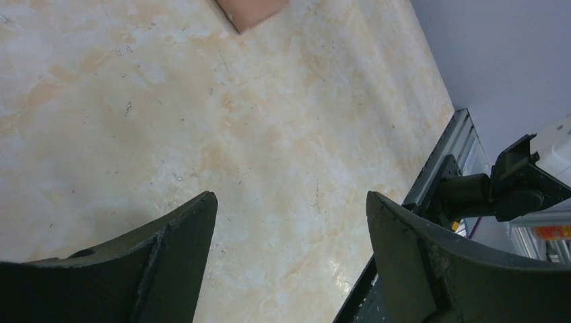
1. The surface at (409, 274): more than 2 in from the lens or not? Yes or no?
yes
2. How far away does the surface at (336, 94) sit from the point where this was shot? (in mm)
Roughly 330 mm from the viewpoint.
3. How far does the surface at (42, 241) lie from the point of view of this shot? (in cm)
13.8 cm or so.
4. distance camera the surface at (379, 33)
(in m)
Maybe 0.438 m.
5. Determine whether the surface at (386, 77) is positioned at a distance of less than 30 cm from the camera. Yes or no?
no
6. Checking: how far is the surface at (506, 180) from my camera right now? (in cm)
Somewhere near 35.8 cm.
